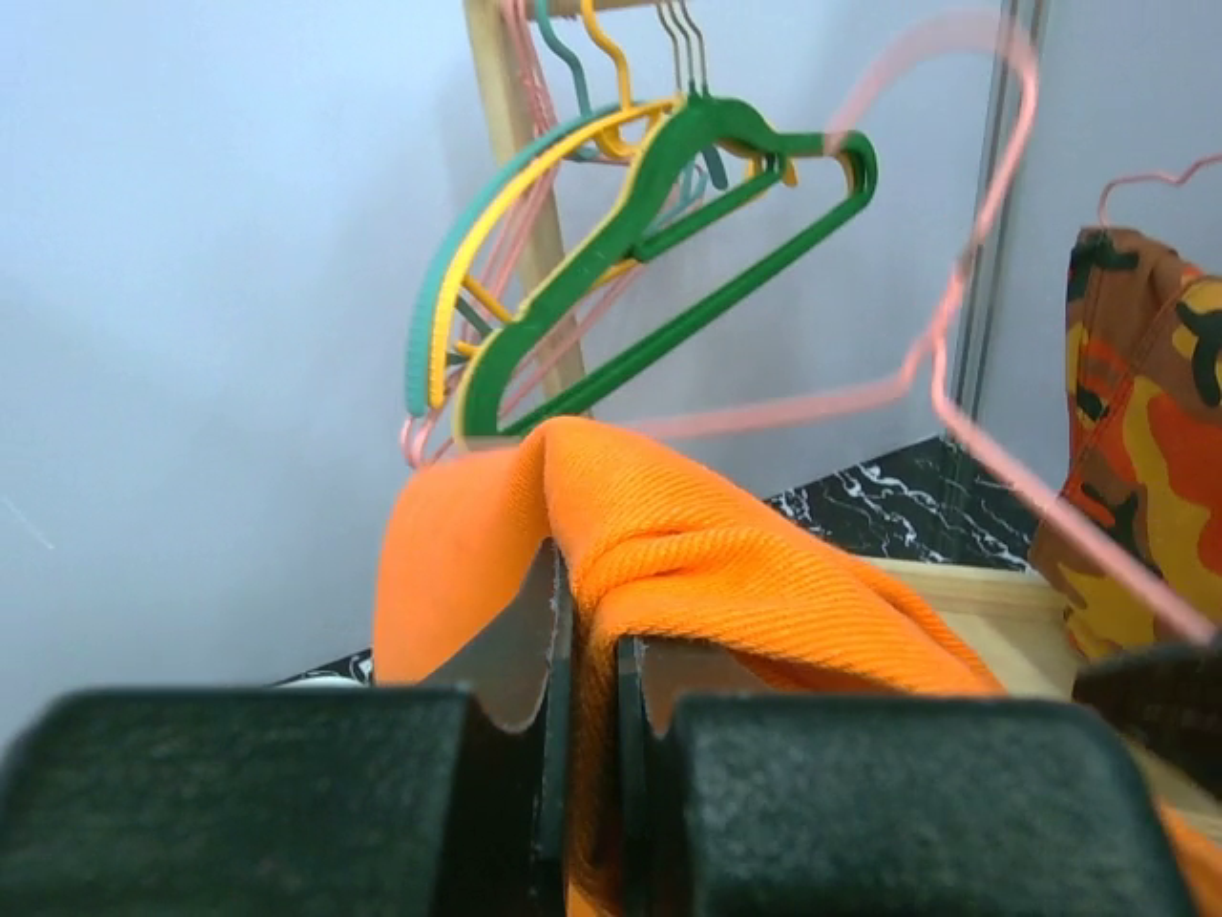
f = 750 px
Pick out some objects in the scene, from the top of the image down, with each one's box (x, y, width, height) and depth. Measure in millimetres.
- teal plastic hanger: [535, 0, 194, 222], 502 mm
- wooden clothes rack: [464, 0, 758, 842], 692 mm
- pink wire hanger: [399, 0, 243, 470], 450 mm
- yellow plastic hanger: [580, 0, 81, 159], 449 mm
- pink wire hanger: [630, 11, 586, 633], 701 mm
- teal plastic hanger: [456, 94, 422, 343], 437 mm
- teal plastic hanger: [405, 103, 214, 313], 394 mm
- camouflage fabric garment: [1029, 229, 193, 430], 486 mm

